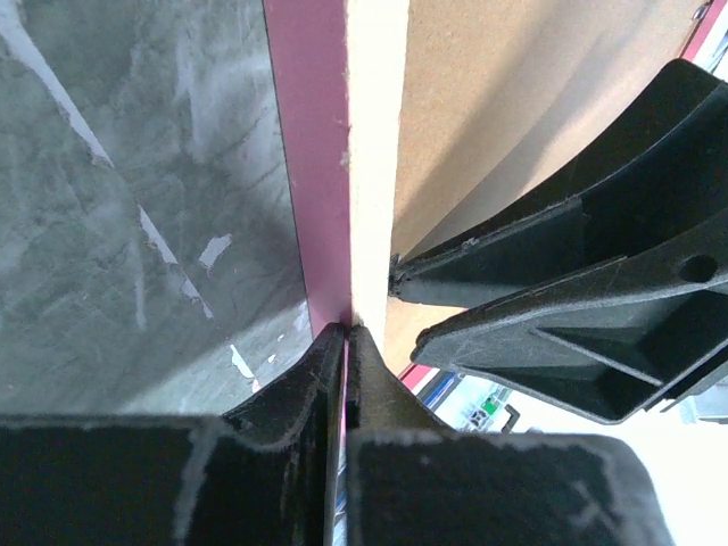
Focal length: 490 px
Compute the depth of the point at 614,254 in camera coordinates. Report lengths in inches.

approximately 7.0 inches

Compute the depth of the point at 279,26 in camera coordinates. Report lengths in inches.

approximately 3.4 inches

Compute the depth of the point at 382,307 in camera coordinates. Report lengths in inches.

approximately 6.1 inches

